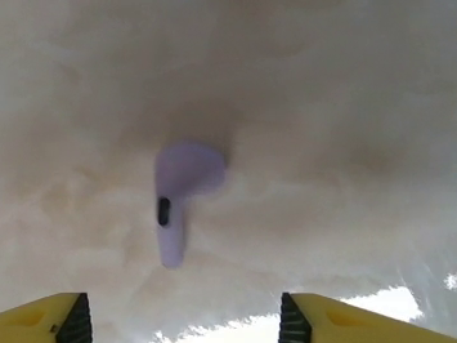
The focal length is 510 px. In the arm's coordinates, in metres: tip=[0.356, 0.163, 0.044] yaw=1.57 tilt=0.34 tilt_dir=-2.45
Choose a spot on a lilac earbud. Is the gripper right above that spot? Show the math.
Lilac earbud: at (189, 169)
Going straight down, the gripper lands at: (215, 242)
Gap right in the image ≈ -0.006 m
Gap up in the image ≈ 0.019 m
Image right, in the arm's axes = (cos(yaw), sin(yaw)) = (cos(1.57), sin(1.57)) = (0.001, 1.000)
Image up, in the arm's axes = (-sin(yaw), cos(yaw)) = (-1.000, 0.001)
Move = gap right * image right + gap up * image up = -0.006 * (0.001, 1.000) + 0.019 * (-1.000, 0.001) = (-0.019, -0.006) m
Goal = tip + move = (0.356, 0.163) + (-0.019, -0.006) = (0.337, 0.157) m
Distance to move = sqrt((-0.019)^2 + (-0.006)^2) = 0.01992 m
Lined up (within 0.02 m)? 0.01992 < 0.02, so yes
